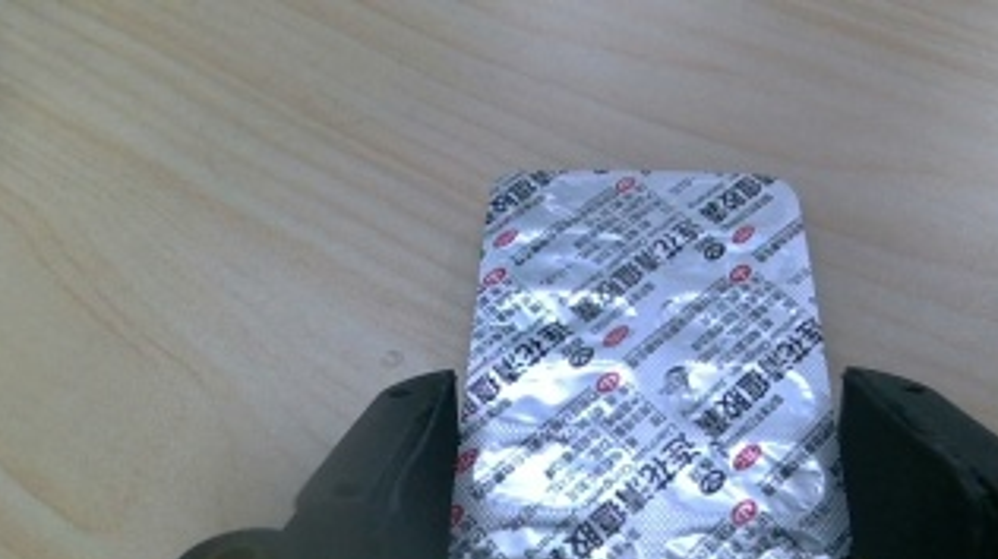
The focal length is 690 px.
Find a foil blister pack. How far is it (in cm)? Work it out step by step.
Position in the image: (652, 528)
Edges: (462, 416), (832, 416)
Apparent size = 832 - 462 = 370 px
Real size ≈ 5.1 cm
Distance from the camera = focal length · real size / apparent size = 690 · 5.1 / 370 = 9.5 cm
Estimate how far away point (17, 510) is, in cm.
11.4
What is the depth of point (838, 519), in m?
0.09
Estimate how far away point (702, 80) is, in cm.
16.3
